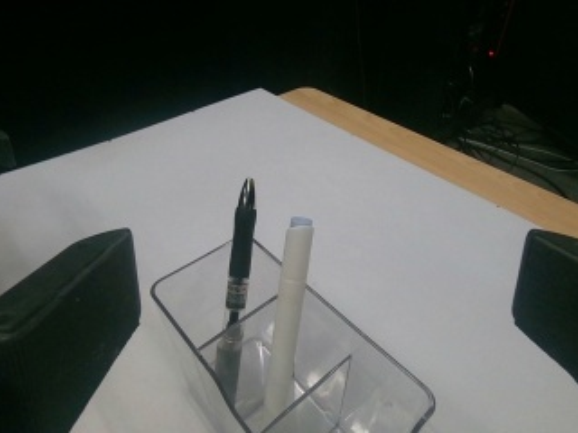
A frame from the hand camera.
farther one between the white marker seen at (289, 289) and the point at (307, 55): The point at (307, 55).
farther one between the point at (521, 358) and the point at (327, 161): The point at (327, 161).
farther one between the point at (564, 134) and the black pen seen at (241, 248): The point at (564, 134).
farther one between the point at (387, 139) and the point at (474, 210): The point at (387, 139).
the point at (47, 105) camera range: 27.9 in.
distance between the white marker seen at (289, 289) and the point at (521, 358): 7.8 in.
